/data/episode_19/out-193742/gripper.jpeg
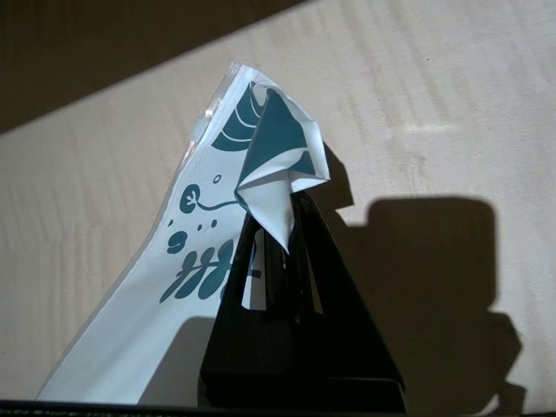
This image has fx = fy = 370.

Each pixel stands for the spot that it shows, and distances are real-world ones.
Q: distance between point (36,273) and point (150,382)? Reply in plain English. Close to 10.8 cm.
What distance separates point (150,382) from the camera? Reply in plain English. 18.7 cm from the camera.
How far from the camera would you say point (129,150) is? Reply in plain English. Around 21.4 cm.
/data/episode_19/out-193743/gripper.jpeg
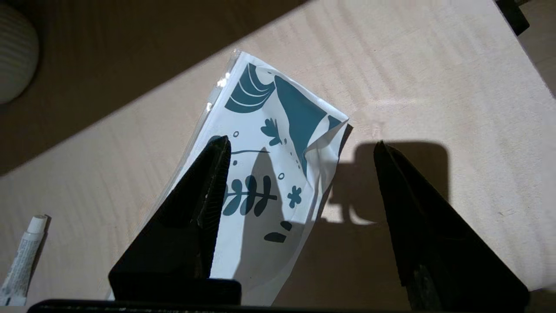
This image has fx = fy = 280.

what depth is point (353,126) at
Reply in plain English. Roughly 17.1 cm from the viewpoint.
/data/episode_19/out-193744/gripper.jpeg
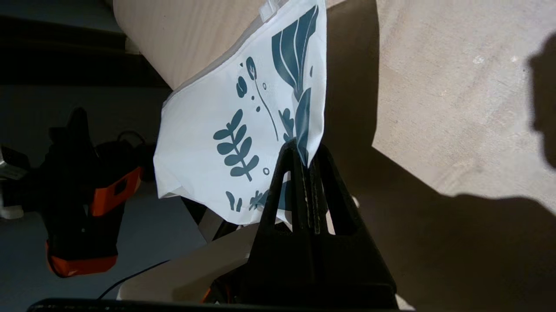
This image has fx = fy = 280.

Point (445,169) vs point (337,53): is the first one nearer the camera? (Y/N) Y
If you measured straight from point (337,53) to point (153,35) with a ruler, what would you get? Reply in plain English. About 21.6 cm apart.
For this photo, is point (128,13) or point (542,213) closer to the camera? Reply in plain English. Point (542,213) is nearer.
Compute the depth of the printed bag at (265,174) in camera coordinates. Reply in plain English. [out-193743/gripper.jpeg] Its depth is about 17.6 cm.
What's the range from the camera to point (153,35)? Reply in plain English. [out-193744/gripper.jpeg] It's about 27.9 cm away.
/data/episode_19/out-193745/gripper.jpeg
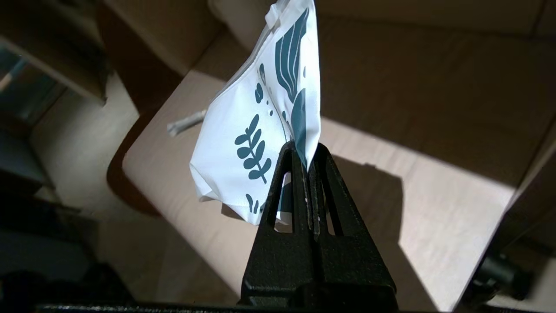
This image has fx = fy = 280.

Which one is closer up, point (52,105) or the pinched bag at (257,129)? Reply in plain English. The pinched bag at (257,129) is nearer the lens.
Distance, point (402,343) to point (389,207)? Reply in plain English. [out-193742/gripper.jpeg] Around 6.0 cm, point to point.
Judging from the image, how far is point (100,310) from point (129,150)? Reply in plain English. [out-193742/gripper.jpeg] The distance is about 9.5 cm.
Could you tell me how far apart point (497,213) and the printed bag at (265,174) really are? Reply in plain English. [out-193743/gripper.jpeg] Estimated: 12.7 cm.
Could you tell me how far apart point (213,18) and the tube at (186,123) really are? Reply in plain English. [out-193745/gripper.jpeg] It comes to 18.7 cm.
